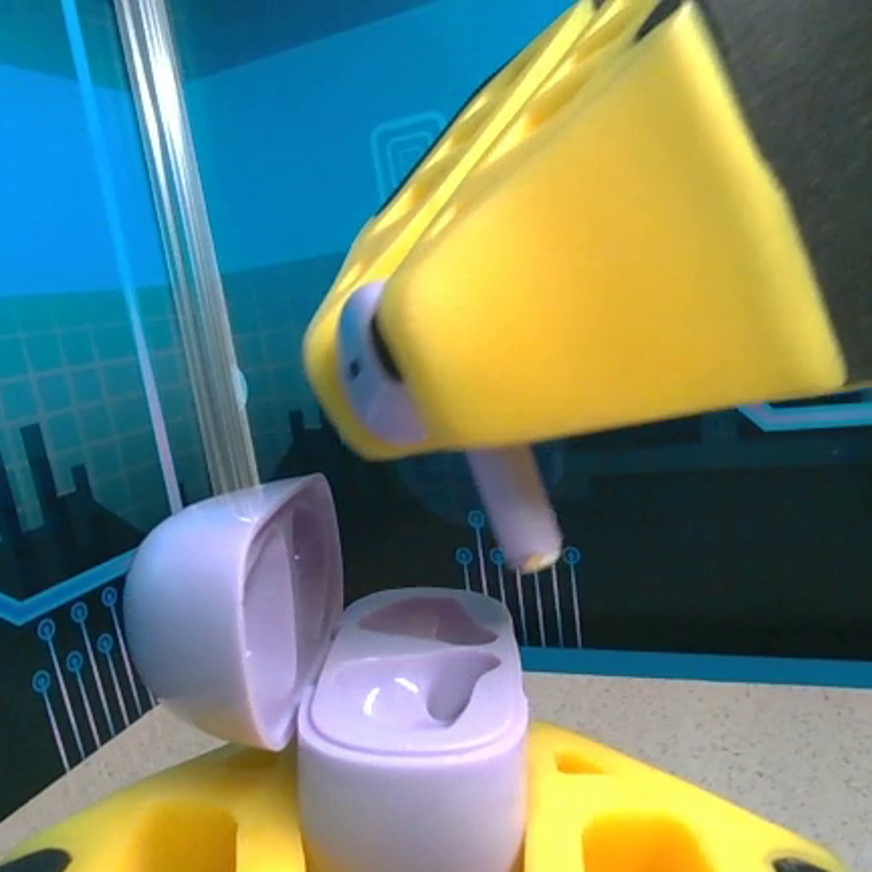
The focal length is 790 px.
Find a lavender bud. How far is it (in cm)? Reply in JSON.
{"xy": [370, 372], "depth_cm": 7.1}
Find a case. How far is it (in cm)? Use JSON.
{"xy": [408, 790], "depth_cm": 5.9}
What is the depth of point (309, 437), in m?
0.84
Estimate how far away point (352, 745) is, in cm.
6.1
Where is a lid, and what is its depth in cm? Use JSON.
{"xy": [231, 608], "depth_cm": 6.4}
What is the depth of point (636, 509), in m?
0.72
